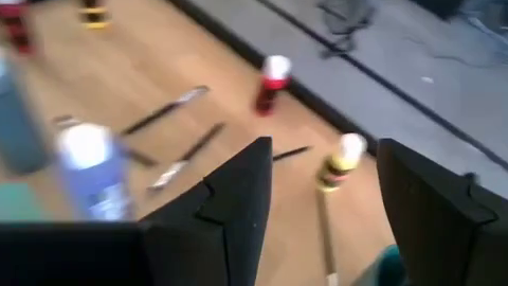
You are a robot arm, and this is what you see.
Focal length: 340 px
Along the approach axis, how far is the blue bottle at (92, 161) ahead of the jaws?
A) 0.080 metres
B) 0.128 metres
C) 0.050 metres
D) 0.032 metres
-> B)
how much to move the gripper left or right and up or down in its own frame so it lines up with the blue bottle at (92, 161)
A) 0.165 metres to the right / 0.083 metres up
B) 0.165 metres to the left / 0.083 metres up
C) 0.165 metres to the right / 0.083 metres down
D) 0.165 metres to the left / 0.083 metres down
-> D)
